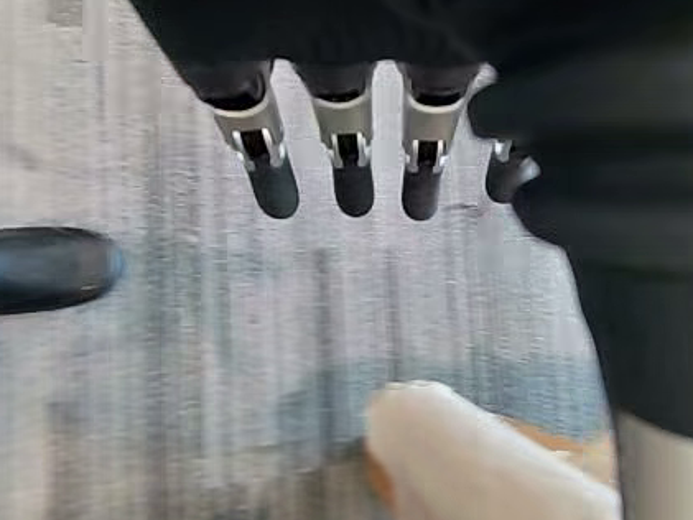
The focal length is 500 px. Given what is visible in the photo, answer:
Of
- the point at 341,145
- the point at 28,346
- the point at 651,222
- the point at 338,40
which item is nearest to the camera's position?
the point at 651,222

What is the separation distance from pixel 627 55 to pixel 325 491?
1.806 ft

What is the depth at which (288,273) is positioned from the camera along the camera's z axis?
53.2cm

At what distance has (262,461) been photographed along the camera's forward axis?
1.693 feet

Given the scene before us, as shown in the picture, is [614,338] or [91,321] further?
[91,321]

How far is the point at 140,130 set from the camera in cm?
51.6

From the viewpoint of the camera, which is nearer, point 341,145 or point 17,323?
point 341,145

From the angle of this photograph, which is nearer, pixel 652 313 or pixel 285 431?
pixel 652 313

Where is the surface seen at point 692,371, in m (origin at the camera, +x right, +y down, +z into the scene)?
(0.037, 0.012, 0.051)

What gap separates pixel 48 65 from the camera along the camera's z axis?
19.96 inches

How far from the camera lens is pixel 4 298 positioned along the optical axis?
1.576 feet

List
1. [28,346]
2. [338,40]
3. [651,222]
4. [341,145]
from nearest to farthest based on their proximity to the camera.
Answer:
[651,222], [338,40], [341,145], [28,346]

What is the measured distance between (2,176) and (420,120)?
19.41 inches

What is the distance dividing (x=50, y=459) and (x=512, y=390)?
1.557ft

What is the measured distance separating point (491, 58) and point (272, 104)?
0.087m

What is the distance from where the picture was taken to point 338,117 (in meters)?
0.137

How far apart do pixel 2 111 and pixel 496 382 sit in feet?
1.890

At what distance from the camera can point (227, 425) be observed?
1.679 ft

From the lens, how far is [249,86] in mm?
116

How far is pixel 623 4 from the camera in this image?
45 mm

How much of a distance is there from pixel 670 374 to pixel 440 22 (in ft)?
0.168

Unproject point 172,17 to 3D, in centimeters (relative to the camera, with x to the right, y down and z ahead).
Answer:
(-2.6, -3.7, 7.8)

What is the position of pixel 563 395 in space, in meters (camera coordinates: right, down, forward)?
(0.262, 0.164, 0.580)
